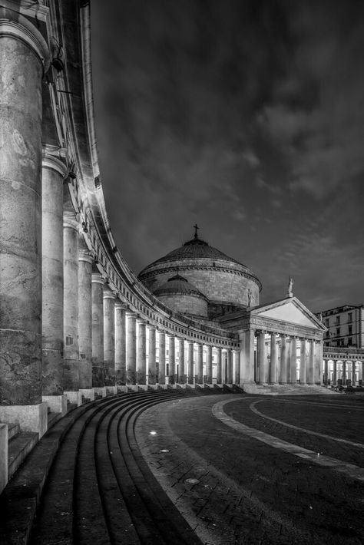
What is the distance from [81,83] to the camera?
12.5 metres

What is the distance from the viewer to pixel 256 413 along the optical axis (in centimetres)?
2106

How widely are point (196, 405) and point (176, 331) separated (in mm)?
17018

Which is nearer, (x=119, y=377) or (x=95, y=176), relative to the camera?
(x=95, y=176)

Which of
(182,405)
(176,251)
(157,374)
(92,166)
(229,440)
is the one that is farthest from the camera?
(176,251)

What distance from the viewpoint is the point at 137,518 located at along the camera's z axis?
527 cm

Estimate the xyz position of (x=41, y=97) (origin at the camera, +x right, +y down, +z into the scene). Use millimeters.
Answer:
(-2884, -3575, 8070)

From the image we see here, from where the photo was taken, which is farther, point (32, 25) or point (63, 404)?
point (63, 404)

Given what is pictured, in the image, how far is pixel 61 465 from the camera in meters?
6.63

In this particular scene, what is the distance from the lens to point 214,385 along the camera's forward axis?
46.8 meters

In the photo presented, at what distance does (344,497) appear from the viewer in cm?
702

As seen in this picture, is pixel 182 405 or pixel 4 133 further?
pixel 182 405

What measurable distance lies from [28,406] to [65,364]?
20.7 feet

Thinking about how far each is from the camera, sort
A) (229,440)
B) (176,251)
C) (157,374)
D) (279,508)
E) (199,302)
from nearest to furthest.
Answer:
(279,508) → (229,440) → (157,374) → (199,302) → (176,251)

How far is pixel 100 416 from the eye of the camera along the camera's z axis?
42.9ft

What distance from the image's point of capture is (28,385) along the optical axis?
691cm

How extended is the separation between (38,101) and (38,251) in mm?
3072

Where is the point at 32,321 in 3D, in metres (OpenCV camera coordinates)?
(-2.68, 0.87, 7.07)

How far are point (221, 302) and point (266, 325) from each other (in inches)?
632

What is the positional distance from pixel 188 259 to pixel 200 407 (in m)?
50.2

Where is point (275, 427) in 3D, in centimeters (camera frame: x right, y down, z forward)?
(372, 616, 1570)

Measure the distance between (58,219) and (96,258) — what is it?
8.38 metres

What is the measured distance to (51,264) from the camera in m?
10.5
